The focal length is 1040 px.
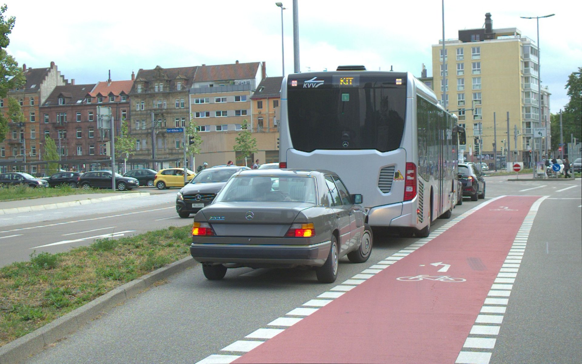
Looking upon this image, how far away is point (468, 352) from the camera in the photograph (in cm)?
838

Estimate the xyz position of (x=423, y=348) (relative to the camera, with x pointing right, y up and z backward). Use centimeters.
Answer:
(111, -140, -861)

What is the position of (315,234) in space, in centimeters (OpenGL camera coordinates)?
(31, -65, -1215)

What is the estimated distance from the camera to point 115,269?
1430 centimetres

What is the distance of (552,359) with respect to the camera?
8158mm

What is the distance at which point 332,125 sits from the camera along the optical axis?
18650mm

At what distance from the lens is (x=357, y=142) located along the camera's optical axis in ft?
61.0

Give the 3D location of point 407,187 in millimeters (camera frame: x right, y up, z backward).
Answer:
(2091, -149, -18322)

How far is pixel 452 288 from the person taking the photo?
12.7m

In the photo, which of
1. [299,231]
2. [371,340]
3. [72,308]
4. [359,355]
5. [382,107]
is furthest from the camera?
[382,107]

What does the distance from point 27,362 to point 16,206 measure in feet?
103

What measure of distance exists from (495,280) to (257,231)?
3.49m

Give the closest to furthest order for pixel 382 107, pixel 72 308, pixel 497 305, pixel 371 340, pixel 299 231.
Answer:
pixel 371 340
pixel 72 308
pixel 497 305
pixel 299 231
pixel 382 107

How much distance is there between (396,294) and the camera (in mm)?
12142

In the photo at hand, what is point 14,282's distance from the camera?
1288 centimetres

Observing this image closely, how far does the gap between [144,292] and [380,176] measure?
738 cm

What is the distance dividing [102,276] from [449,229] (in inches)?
493

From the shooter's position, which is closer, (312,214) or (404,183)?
(312,214)

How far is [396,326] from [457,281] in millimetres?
3875

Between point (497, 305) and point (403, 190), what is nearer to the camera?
point (497, 305)

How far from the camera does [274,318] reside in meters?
10.2

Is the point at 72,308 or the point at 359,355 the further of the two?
the point at 72,308

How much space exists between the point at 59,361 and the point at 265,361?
1587 millimetres
